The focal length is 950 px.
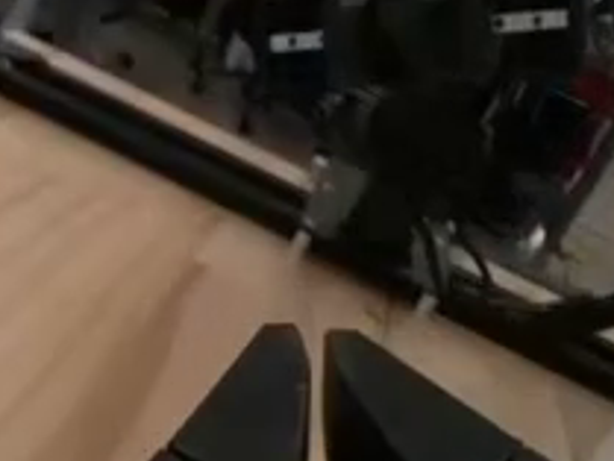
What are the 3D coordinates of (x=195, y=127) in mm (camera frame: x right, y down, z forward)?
(-109, -99, 908)

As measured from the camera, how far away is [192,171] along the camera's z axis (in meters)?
0.77

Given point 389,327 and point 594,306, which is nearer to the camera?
point 389,327

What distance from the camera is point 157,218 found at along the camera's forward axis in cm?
68.1

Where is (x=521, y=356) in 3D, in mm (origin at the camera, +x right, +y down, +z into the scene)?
(166, 99, 765)

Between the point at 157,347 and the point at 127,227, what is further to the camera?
the point at 127,227

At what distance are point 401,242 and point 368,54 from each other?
254 millimetres

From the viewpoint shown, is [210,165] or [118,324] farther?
[210,165]

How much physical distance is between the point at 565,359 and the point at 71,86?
0.46m

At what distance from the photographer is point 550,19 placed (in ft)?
1.71

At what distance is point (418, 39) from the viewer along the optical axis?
1.669ft

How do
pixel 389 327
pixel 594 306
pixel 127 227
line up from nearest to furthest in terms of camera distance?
pixel 127 227 → pixel 389 327 → pixel 594 306

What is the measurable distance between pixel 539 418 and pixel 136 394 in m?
0.32

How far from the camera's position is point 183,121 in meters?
0.91

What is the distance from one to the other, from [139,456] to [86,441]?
0.03 meters

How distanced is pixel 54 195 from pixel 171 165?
144mm

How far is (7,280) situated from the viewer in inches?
20.37

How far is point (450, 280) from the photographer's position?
775 millimetres

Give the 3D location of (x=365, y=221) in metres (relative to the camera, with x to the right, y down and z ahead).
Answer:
(0.044, -0.007, 0.754)

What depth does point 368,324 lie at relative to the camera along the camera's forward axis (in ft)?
2.24

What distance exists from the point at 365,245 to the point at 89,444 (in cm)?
37.2

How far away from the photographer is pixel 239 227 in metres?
0.74

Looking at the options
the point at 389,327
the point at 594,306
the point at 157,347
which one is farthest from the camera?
the point at 594,306
